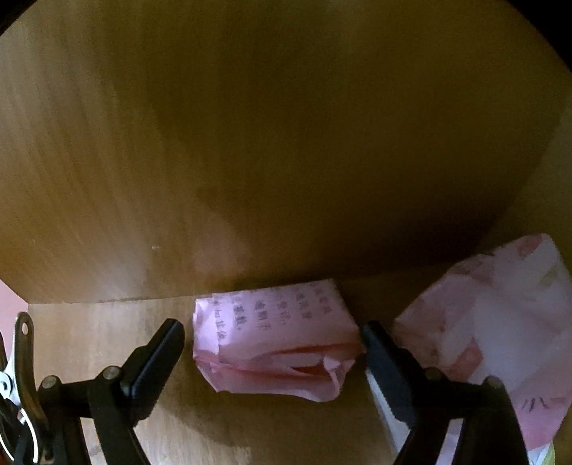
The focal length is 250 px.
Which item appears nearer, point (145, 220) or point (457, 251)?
point (145, 220)

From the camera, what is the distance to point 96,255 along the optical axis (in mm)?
85

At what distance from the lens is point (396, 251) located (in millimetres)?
136

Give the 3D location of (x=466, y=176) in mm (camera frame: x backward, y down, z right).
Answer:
(-99, -31, 93)

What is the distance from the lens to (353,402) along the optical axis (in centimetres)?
10.1

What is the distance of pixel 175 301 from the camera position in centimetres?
12.2

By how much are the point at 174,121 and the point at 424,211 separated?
11.8 centimetres

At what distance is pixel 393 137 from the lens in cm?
7.8

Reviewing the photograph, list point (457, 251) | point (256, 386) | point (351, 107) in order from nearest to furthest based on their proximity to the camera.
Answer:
point (351, 107), point (256, 386), point (457, 251)

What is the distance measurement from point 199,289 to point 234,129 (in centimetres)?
8.8

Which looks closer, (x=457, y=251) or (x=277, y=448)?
(x=277, y=448)

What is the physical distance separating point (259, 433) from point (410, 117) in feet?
0.485

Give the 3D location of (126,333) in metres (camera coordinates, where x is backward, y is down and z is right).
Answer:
(-0.107, 0.055, -0.089)

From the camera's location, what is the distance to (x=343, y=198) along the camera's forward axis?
0.096m

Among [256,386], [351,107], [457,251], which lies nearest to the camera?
[351,107]

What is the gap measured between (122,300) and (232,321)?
7.3 centimetres

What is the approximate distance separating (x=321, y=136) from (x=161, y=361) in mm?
101

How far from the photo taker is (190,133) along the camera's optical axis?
0.205ft

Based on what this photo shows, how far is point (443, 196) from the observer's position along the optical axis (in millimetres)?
107

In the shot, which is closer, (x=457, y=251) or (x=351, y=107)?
(x=351, y=107)

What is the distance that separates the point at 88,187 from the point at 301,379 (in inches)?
4.33

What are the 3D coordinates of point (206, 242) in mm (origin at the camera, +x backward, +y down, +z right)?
(-97, 4, -33)

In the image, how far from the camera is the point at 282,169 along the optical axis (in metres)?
0.080
